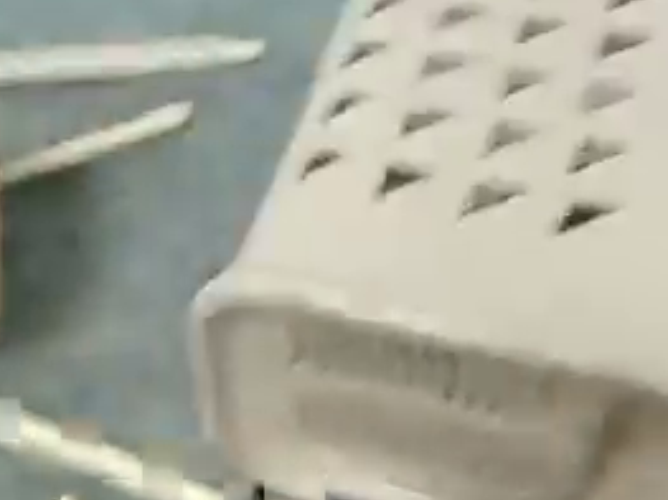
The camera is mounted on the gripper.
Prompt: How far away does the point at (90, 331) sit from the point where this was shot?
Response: 216 mm, roughly.

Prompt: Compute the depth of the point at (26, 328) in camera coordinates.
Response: That's 217 mm.

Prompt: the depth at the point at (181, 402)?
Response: Its depth is about 210 mm.

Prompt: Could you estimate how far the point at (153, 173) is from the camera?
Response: Roughly 236 mm from the viewpoint.

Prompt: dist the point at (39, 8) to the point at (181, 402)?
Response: It comes to 104 mm.

